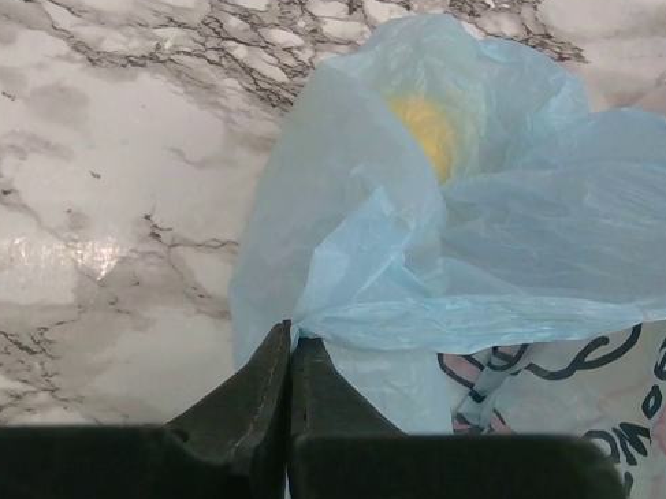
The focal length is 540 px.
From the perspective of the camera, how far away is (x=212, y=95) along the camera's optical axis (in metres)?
0.30

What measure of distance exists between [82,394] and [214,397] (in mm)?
196

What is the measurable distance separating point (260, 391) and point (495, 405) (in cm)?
25.1

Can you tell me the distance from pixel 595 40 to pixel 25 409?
0.45 m

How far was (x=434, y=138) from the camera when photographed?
26.5cm

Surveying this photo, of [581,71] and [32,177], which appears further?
[581,71]

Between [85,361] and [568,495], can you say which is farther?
[85,361]

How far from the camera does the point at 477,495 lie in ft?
0.10

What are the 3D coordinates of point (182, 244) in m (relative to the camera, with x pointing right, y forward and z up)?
(-0.079, 0.280, 0.003)

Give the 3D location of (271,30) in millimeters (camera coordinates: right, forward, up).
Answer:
(-36, 315, 127)

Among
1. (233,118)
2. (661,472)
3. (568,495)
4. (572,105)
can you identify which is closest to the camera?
(568,495)

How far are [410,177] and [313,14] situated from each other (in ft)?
0.62

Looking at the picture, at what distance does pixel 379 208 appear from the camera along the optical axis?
0.553 ft

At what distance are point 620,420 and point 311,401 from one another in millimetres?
232

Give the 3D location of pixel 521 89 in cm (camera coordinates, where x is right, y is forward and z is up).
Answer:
(9.7, 28.0, 8.2)

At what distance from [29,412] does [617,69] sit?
0.46 metres

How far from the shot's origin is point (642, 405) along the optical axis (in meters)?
0.26

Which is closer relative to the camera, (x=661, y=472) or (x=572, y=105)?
(x=661, y=472)

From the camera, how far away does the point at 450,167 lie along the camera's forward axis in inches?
10.47

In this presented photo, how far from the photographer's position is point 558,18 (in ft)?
1.32

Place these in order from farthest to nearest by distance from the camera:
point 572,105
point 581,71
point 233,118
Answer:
point 581,71 → point 233,118 → point 572,105

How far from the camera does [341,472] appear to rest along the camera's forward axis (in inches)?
1.21

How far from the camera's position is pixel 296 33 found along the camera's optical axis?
0.32 metres
